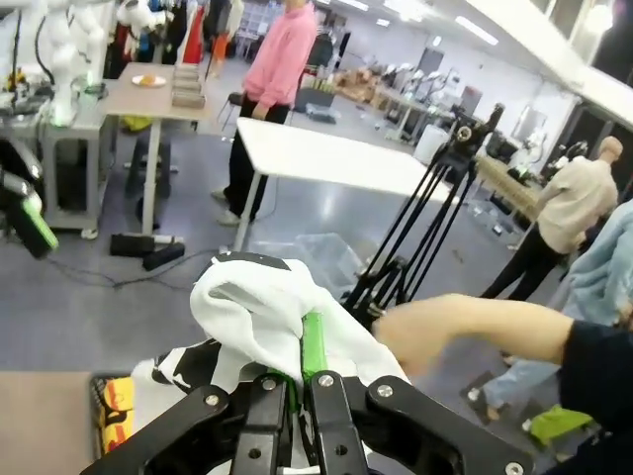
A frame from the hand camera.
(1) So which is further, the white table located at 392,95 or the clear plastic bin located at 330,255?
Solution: white table
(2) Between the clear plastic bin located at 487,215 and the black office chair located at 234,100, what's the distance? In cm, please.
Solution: 334.3
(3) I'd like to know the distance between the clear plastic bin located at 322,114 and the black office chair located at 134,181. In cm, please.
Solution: 342.7
